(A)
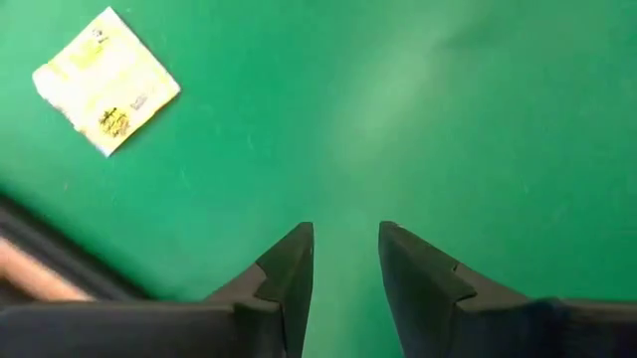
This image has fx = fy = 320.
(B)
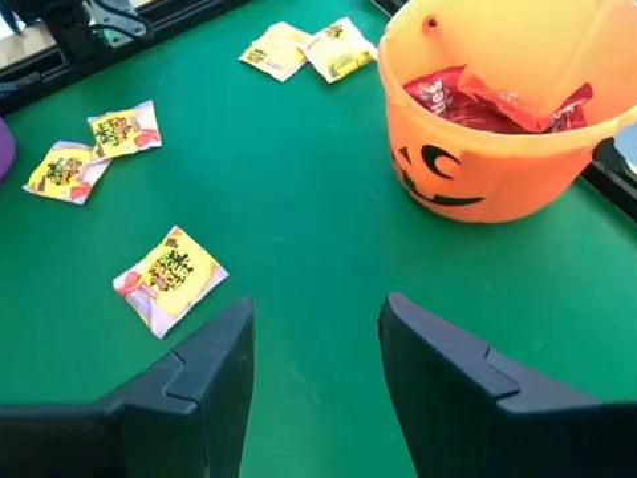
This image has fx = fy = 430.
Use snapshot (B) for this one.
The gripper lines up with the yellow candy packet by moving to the left.
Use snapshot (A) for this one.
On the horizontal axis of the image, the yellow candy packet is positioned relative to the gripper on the left.
